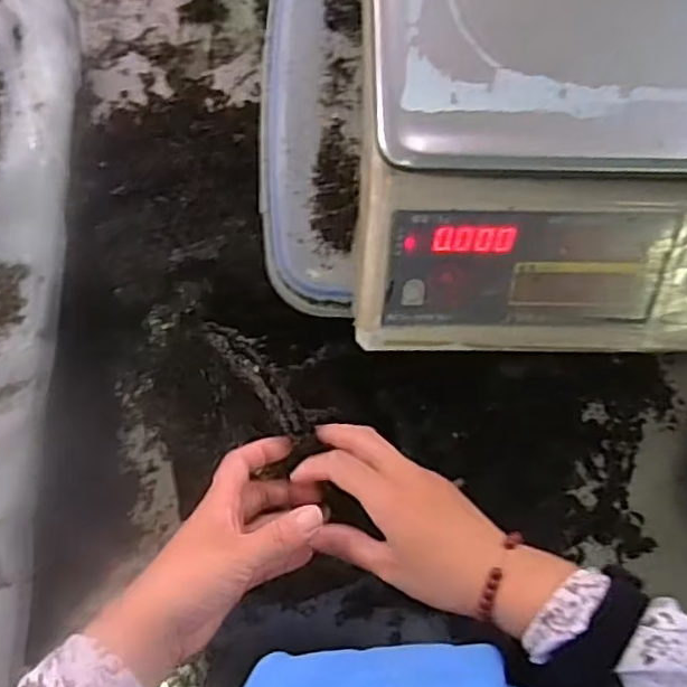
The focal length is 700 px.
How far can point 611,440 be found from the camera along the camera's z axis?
2.307 feet

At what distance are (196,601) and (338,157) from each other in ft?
1.086

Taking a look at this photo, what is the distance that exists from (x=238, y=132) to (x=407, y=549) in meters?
0.459

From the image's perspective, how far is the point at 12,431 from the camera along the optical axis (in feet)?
1.560

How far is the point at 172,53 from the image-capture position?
0.703 metres

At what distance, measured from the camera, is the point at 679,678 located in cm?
33.0

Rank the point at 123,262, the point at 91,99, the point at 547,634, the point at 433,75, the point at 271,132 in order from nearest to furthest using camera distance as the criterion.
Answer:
the point at 547,634
the point at 433,75
the point at 271,132
the point at 123,262
the point at 91,99

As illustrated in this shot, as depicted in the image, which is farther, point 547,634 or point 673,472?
point 673,472

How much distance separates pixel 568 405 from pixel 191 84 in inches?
19.34

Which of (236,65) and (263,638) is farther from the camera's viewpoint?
(236,65)

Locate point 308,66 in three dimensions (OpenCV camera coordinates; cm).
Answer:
(-2.9, -21.6, 54.7)

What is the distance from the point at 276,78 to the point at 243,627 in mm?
478

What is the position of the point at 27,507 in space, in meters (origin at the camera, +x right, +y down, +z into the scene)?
(-0.228, 0.118, 0.484)

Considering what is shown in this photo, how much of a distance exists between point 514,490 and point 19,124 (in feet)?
1.738

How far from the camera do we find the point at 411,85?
40.3cm

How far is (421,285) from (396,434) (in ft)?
0.730

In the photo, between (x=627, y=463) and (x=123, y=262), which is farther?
(x=627, y=463)

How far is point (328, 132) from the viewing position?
535 mm

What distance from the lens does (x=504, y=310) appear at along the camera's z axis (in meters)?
0.482

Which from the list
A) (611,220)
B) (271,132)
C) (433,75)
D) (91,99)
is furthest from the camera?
(91,99)

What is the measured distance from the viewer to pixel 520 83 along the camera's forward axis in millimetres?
411

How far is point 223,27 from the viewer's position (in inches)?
28.30

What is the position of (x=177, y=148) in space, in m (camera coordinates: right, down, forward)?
(-0.166, -0.193, 0.682)
